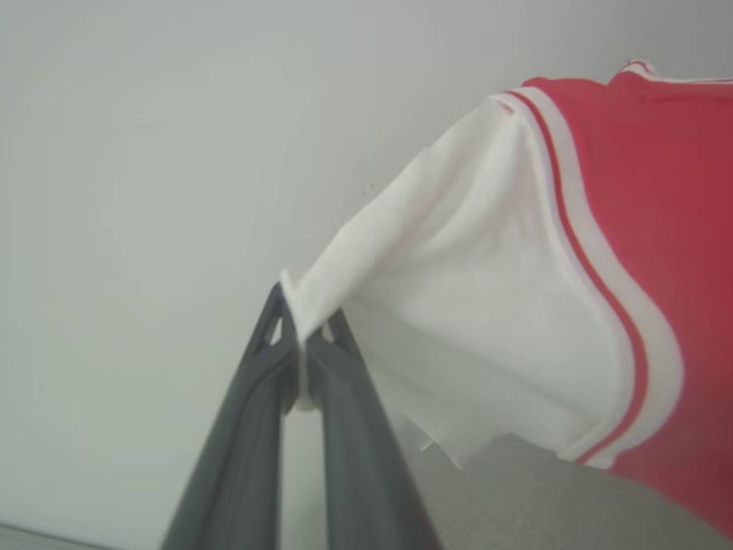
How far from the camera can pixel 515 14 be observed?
15.56 inches

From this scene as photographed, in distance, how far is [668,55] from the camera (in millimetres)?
463

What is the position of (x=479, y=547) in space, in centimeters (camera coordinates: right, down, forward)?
(10.6, 25.8, 39.1)

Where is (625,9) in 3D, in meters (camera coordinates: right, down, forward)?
(0.271, -0.278, 0.423)

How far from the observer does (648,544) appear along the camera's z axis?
0.329 metres

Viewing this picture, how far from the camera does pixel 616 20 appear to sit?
1.401 feet

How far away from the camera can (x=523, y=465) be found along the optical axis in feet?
1.375

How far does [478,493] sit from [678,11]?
1.833ft

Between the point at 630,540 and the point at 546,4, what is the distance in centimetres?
48.5

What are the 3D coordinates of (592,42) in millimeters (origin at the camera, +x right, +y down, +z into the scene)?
(237, -246, 430)

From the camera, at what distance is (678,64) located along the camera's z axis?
472 millimetres

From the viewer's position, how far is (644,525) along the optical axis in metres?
0.337

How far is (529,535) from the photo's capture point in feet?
1.236

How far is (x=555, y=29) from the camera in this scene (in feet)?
1.351
